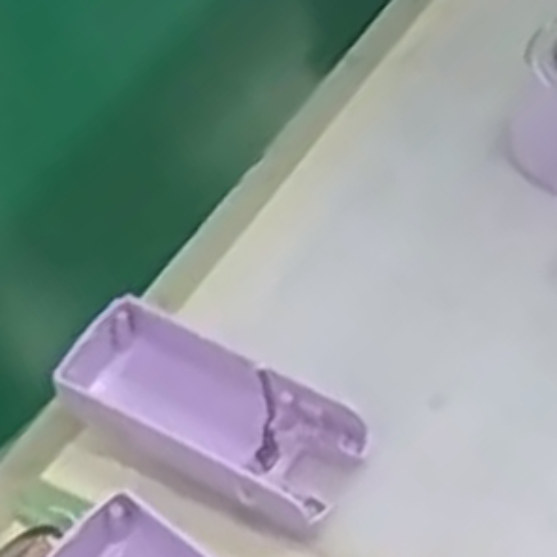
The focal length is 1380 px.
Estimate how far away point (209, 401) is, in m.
0.483
